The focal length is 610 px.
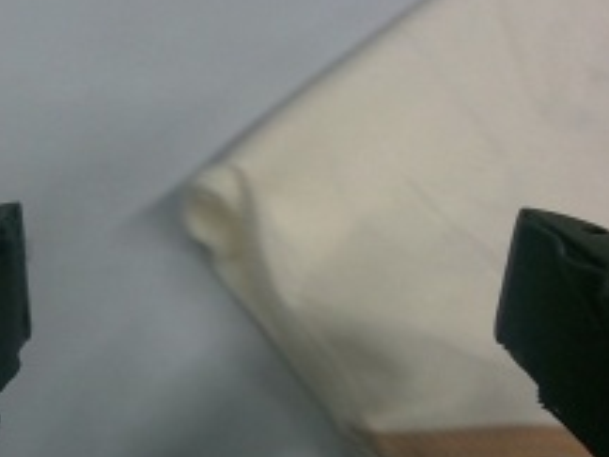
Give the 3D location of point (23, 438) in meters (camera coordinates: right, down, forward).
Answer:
(-0.053, 0.040, 0.108)

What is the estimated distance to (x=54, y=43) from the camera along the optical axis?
0.15 meters

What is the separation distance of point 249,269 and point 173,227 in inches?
0.78

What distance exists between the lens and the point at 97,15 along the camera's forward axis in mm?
158

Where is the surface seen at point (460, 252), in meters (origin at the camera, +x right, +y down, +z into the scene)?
(0.037, 0.006, 0.157)

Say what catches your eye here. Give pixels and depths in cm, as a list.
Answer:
- briefs (232,201): 14.5 cm

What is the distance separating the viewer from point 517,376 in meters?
0.15

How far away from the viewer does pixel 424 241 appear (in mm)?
155

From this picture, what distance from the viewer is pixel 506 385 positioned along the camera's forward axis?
14.4 cm

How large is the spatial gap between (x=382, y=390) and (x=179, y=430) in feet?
0.14

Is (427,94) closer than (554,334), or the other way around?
(554,334)

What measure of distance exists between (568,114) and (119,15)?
0.13 meters

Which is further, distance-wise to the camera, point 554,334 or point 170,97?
point 170,97

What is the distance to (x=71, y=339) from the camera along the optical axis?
119 mm

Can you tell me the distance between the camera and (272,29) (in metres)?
0.17

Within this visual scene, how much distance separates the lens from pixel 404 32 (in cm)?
18.8

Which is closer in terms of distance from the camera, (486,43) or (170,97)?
(170,97)

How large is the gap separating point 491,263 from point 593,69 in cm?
8.6
